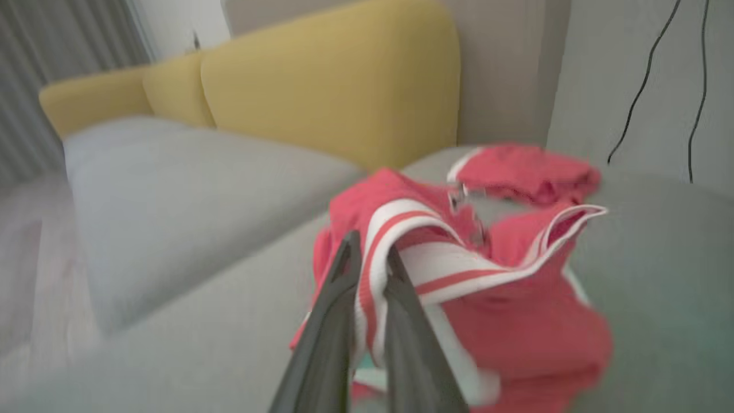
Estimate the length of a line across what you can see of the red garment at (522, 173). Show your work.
Physical size ~ 19.0 cm
Edge pixels: (459, 160), (596, 188)
Apparent size = sqrt((596 - 459)**2 + (188 - 160)**2) = 140 px
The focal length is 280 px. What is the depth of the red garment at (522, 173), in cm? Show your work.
Distance = focal length * physical size / apparent size = 280 * 19.0 / 140 = 38.0 cm
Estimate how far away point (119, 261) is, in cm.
42.4
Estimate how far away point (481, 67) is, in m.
0.74
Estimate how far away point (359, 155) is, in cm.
73.1
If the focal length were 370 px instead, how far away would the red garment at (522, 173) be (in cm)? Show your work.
Distance = focal length * physical size / apparent size = 370 * 19.0 / 140 = 50.2 cm
